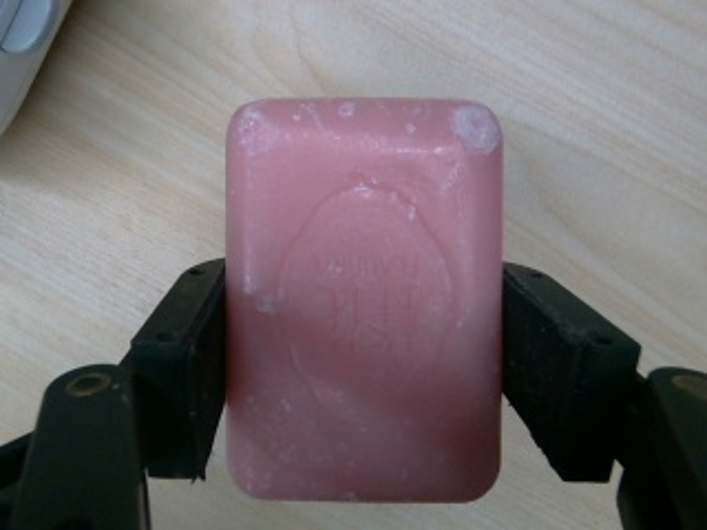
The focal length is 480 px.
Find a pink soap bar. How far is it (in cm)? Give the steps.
Location: (365, 175)
Edge pixels: (363, 100), (363, 500)
Apparent span = 500 − 100 = 400 px
Physical span ≈ 7.1 cm
Depth = focal length × physical span ÷ apparent span = 480 × 7.1 ÷ 400 = 8.5 cm
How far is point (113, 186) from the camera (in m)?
0.165
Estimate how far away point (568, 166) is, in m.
0.155
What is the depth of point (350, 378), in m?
0.085
